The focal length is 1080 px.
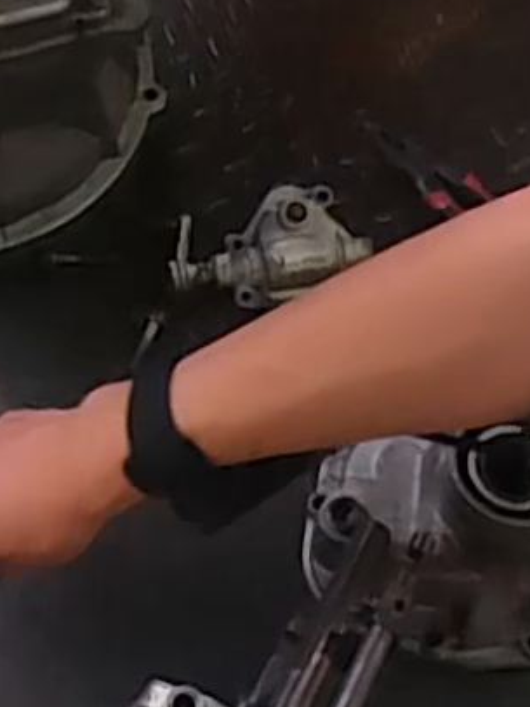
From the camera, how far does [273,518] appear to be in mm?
650

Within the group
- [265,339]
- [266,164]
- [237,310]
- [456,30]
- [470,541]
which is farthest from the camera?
[456,30]

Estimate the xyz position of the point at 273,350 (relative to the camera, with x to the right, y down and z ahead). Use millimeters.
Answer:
(3, -2, 429)

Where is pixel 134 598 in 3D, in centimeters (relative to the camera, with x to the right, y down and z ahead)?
(-7.5, 14.0, 64.3)

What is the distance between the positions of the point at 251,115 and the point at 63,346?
235 mm

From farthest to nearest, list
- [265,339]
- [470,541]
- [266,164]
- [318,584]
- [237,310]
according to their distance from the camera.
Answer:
[266,164] > [237,310] > [318,584] > [470,541] > [265,339]

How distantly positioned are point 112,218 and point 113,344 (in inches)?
3.68

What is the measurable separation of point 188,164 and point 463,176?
20.3cm

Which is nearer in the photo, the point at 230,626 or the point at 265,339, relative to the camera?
the point at 265,339

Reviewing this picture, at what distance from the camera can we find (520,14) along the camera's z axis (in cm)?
88.0

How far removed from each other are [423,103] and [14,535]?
0.527 metres

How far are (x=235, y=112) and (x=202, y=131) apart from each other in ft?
0.111

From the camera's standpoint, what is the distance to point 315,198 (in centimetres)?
72.2

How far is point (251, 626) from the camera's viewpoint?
0.635m

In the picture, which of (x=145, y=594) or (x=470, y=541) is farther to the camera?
(x=145, y=594)

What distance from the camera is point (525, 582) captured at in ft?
1.930

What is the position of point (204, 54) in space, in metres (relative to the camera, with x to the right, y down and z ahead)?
(-0.049, -0.241, 0.857)

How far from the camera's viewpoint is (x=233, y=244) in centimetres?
71.8

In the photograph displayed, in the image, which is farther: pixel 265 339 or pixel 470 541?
pixel 470 541

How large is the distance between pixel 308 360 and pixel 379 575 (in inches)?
8.07

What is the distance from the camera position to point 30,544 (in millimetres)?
497

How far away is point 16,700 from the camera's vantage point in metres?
0.622

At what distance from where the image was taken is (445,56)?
0.879 metres
